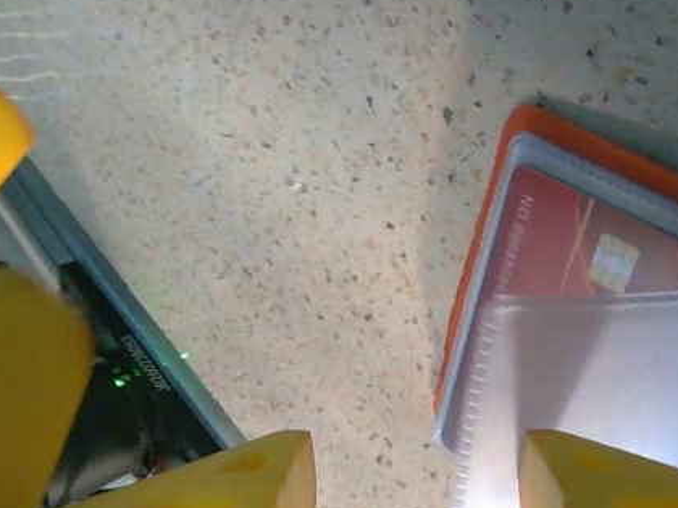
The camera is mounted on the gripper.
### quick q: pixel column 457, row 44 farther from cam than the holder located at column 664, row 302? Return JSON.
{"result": true}

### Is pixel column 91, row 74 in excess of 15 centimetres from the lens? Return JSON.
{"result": true}

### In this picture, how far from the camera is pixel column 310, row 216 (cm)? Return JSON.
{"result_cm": 21.1}

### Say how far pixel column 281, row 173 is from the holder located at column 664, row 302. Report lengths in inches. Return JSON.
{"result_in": 5.5}

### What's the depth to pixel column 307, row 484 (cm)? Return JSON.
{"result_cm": 9.3}

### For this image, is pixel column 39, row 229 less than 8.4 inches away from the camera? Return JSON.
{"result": false}

